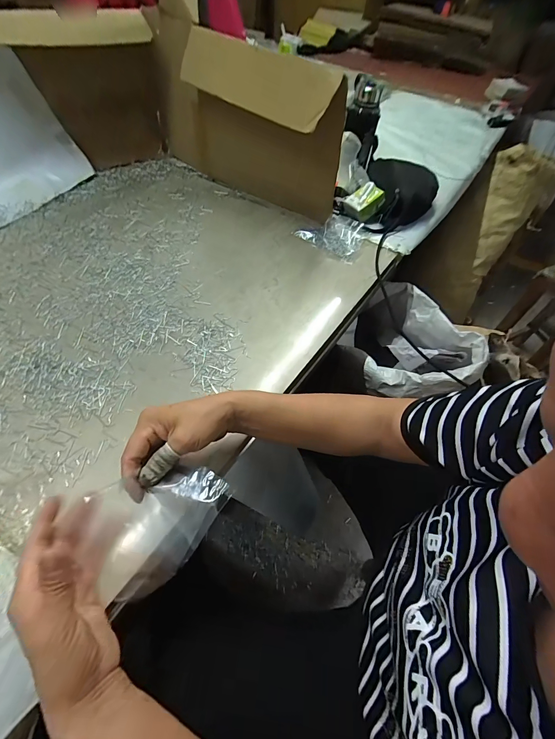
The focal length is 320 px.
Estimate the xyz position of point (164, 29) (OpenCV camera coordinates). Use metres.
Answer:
(-0.233, -0.705, 0.681)

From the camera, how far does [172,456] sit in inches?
12.50

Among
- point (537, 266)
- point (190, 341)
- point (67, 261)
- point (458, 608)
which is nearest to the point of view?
point (458, 608)

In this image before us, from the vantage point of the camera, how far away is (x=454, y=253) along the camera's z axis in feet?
4.52

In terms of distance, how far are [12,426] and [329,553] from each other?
907 mm

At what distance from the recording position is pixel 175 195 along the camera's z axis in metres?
0.76

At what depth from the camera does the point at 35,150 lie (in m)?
0.71

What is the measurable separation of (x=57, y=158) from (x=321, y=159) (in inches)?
23.65

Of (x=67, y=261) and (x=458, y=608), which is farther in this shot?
(x=67, y=261)

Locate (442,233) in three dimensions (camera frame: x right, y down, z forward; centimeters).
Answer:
(65.7, -54.1, 128.8)

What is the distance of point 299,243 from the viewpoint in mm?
683

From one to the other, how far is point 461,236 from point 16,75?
1464 millimetres

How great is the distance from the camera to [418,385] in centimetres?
63.5

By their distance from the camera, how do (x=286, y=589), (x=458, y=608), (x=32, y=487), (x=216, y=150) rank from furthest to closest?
(x=286, y=589) > (x=216, y=150) > (x=32, y=487) > (x=458, y=608)

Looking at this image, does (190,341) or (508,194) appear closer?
(190,341)

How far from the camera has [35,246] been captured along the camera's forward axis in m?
0.63

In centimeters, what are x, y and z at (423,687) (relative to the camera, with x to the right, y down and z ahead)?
(10.7, 23.3, 23.5)

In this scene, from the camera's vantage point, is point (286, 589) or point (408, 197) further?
point (286, 589)

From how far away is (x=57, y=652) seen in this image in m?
0.22

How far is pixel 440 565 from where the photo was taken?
0.28 metres

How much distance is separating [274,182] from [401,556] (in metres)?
0.78

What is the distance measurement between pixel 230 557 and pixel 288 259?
0.87 m

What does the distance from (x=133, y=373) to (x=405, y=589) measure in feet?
1.38
